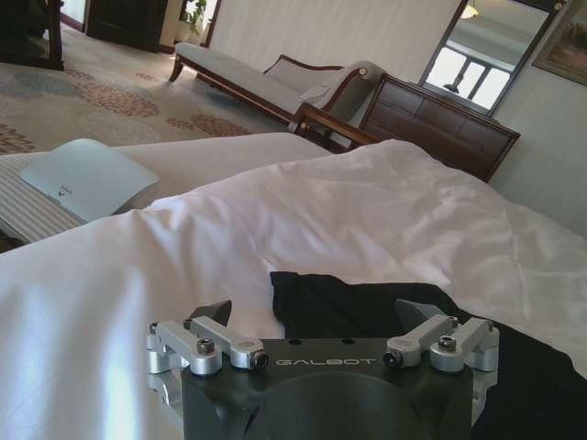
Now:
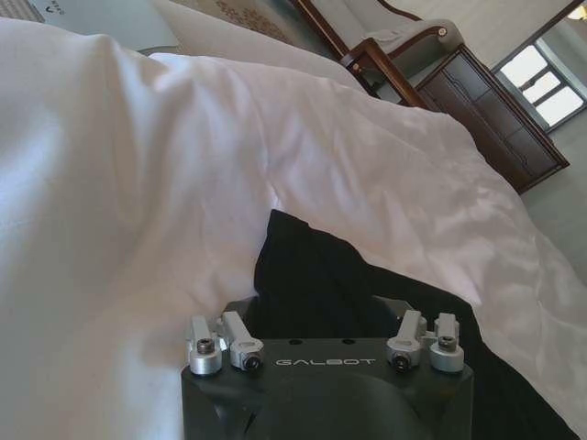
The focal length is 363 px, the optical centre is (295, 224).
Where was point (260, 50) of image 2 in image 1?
[219, 152]
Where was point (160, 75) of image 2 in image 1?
[171, 218]
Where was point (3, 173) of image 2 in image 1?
[125, 305]
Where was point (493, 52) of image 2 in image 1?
[413, 69]
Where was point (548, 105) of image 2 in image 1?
[482, 91]
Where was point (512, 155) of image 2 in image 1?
[468, 145]
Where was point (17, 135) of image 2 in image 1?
[123, 284]
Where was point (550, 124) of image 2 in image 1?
[489, 107]
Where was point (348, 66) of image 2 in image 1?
[295, 130]
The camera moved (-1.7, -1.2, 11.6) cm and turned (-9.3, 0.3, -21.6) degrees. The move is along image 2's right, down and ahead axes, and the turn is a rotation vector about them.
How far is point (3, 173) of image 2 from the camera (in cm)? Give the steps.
Match in image 1: (125, 305)
Lens distortion: small
Corrected for the turn = (125, 305) rotated by (9.3, -0.3, 21.6) degrees = (117, 179)
Disparity in x = 117 - 3 = 114 px
Pixels from centre = 117 - 295 = -178 px
Depth = (focal length * move right - pixels from centre * move ahead) / disparity = (363 * (-1.7) - (-178) * 11.6) / 114 = (-617.1 - (-2064.8)) / 114 = 1447.7 / 114 = 12.7 cm
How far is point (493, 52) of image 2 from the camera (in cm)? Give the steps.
Match in image 1: (413, 69)
Lens distortion: small
Corrected for the turn = (413, 69) rotated by (9.3, -0.3, 21.6) degrees = (484, 56)
Disparity in x = 484 - 493 = -9 px, too small to triangulate
Depth by eye ≈ 291.1 cm
